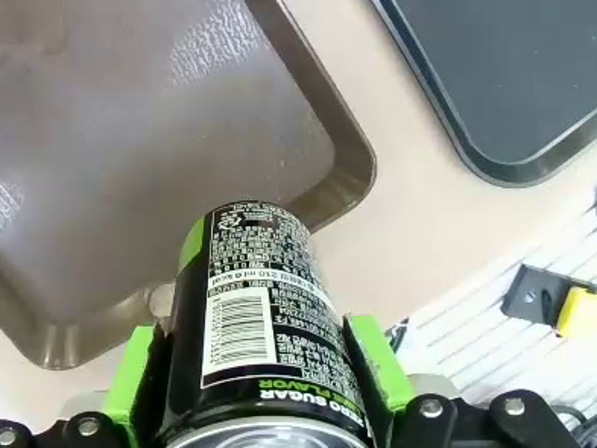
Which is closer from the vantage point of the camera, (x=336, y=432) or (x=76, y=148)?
(x=336, y=432)

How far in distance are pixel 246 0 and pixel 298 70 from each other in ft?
0.18

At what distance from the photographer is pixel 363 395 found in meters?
0.13

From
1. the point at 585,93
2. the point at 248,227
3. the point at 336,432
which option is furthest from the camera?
the point at 585,93

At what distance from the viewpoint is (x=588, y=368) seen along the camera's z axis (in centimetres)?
66.1

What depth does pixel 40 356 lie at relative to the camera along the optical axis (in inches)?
14.48

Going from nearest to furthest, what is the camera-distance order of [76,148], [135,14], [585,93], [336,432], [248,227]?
[336,432] < [248,227] < [135,14] < [76,148] < [585,93]

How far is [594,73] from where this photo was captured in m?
0.36

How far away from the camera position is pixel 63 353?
374 mm

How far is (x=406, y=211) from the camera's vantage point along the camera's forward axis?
1.250 feet

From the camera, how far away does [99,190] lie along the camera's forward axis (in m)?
0.35

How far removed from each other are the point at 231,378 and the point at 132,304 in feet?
0.95

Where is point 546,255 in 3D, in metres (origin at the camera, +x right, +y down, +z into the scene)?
(0.282, 0.038, 0.581)

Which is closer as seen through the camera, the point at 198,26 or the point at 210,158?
the point at 198,26

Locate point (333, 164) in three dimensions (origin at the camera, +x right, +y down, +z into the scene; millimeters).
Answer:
(23, -39, 359)

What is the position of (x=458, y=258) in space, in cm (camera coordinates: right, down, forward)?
(12.0, 2.7, 40.1)

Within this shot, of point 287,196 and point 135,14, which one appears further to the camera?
point 287,196

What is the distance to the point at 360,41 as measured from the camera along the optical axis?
13.14 inches

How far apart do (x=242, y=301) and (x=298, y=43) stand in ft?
0.72

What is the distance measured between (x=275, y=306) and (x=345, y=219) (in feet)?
0.82

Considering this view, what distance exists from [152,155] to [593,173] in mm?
330

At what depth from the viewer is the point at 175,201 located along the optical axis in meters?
0.36

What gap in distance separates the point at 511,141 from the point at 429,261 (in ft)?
0.35
